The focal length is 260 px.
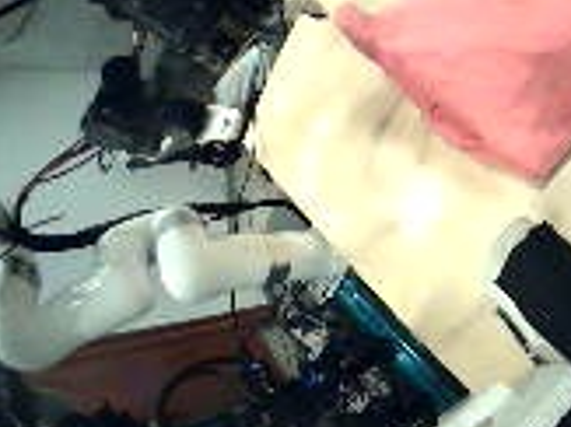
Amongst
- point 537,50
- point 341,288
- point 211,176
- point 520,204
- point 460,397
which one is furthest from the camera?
point 211,176

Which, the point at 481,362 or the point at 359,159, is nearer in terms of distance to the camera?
the point at 481,362

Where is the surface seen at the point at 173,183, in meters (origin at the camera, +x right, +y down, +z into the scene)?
(-0.955, -0.256, 2.276)

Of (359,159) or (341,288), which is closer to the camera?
(359,159)

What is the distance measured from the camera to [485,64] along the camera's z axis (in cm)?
18.2

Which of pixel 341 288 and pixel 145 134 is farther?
pixel 341 288

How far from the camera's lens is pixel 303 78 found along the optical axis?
585 millimetres

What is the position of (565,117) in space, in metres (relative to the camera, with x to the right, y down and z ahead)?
(0.251, -0.105, 0.149)

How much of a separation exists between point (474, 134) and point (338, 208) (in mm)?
271

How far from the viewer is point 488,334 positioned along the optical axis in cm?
24.0

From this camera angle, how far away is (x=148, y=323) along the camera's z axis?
5.119ft

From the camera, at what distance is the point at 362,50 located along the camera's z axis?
28.5cm

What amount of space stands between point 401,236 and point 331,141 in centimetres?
23.4

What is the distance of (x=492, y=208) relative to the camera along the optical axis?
251 millimetres

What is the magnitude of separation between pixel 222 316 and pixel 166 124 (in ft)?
5.883

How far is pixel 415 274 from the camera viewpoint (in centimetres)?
33.8

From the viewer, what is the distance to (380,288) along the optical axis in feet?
1.275

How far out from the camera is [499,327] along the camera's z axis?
0.230 meters

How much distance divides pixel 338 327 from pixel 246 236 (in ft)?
0.933

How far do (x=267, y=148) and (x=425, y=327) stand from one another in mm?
551

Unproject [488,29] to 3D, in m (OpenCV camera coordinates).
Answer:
(0.176, -0.189, 0.175)

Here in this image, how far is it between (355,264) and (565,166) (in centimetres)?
34.5

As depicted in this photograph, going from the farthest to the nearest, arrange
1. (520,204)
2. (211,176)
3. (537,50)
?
(211,176)
(520,204)
(537,50)
